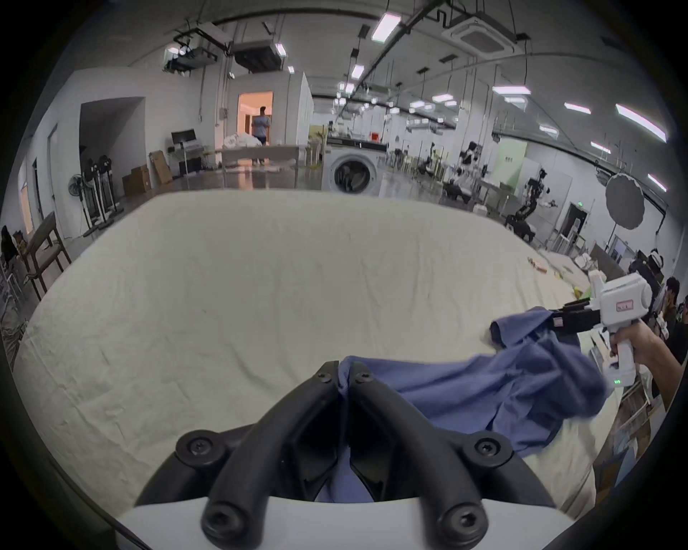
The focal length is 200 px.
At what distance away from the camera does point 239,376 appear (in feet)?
0.658

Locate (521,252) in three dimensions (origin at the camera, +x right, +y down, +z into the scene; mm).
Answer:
(794, -100, 678)

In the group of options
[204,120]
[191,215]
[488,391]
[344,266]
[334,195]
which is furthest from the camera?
[204,120]

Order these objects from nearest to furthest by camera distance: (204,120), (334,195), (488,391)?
(488,391)
(334,195)
(204,120)

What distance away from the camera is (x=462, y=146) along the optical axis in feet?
16.673

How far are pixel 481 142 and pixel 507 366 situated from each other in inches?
310.85

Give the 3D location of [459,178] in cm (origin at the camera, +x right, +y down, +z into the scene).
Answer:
(276.8, -233.3, 404.4)

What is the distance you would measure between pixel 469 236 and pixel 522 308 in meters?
0.392

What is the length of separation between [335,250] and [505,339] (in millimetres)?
390

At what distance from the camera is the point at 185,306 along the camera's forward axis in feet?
0.854

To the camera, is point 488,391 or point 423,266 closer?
point 488,391

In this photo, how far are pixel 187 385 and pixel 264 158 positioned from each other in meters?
1.938

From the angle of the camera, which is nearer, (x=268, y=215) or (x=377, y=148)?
(x=268, y=215)

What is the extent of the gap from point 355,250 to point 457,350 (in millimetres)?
297

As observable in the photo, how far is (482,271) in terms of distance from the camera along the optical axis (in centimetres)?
47.5

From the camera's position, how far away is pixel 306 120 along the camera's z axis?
567.1 cm

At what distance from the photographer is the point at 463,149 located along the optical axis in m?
5.139

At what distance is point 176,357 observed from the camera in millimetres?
192

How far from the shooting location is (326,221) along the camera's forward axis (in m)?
0.580

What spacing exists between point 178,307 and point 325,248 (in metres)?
0.320

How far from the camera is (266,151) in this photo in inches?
59.61

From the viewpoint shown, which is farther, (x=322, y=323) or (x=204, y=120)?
(x=204, y=120)

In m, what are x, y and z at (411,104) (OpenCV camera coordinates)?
(2.545, -6.480, 5.584)
